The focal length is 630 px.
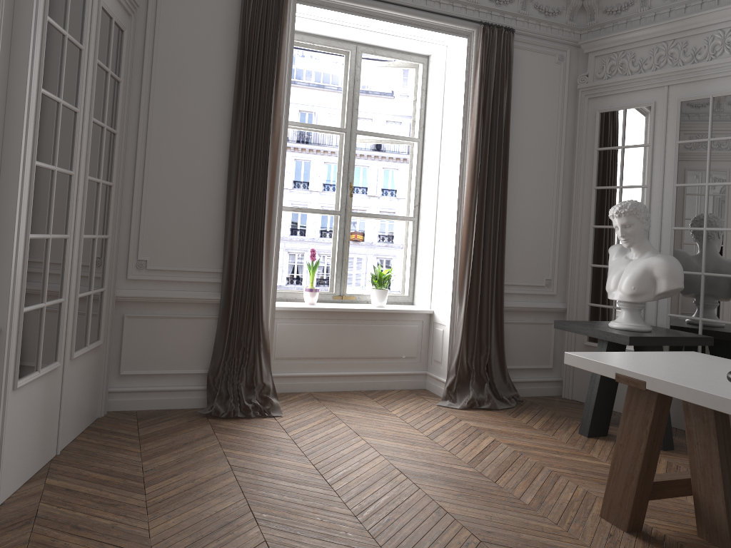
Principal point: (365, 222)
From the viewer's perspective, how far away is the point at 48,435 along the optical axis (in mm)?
3247

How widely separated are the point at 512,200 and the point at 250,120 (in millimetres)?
2357

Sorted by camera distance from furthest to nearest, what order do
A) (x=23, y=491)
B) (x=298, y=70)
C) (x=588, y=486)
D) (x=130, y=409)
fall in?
(x=298, y=70) > (x=130, y=409) > (x=588, y=486) > (x=23, y=491)

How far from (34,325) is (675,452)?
3.92 meters

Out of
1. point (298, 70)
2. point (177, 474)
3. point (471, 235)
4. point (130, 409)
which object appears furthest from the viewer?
point (298, 70)

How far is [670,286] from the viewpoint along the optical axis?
4.24m

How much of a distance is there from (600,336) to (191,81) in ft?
11.0

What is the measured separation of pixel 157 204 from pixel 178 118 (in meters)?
0.62

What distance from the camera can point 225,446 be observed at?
369 cm

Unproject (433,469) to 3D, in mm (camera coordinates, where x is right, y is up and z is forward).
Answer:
(381, -1380, 3523)

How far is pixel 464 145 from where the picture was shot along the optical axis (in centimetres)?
526

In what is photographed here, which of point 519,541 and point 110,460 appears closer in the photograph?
point 519,541

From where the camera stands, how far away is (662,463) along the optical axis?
3.89 metres

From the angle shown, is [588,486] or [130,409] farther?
[130,409]

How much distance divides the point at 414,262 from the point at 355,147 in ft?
3.92

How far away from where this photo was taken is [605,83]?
5386 millimetres

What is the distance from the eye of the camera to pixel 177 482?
10.2 feet

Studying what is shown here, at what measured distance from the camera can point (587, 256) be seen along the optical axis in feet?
17.8

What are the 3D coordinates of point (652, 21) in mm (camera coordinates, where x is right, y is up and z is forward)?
(2346, 1648, 5151)

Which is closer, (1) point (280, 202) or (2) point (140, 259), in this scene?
(2) point (140, 259)

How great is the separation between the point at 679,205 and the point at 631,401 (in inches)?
97.0

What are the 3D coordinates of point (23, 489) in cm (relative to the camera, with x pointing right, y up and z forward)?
(-158, -123, 292)

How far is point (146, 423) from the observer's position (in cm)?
402
